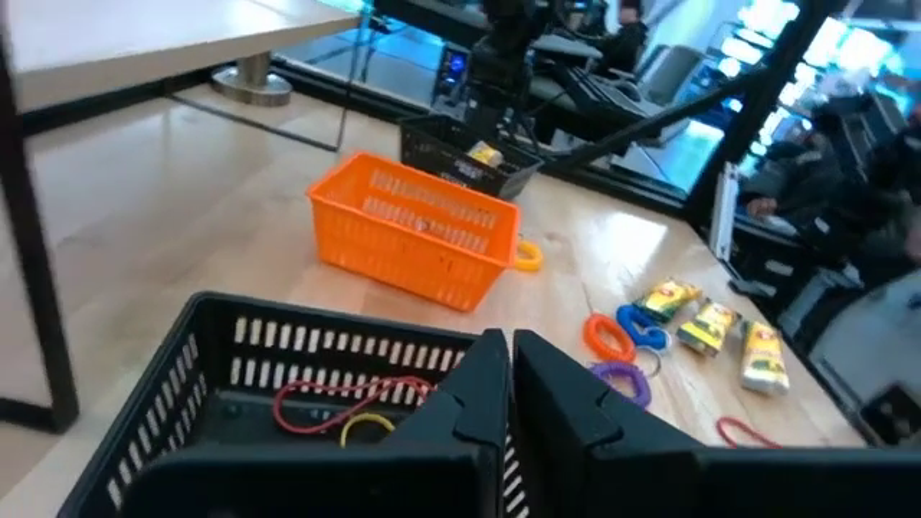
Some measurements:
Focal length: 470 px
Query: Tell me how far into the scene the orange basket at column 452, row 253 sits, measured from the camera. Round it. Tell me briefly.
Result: Looks like 0.33 m.
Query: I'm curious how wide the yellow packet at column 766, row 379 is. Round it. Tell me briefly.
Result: 0.03 m, roughly.
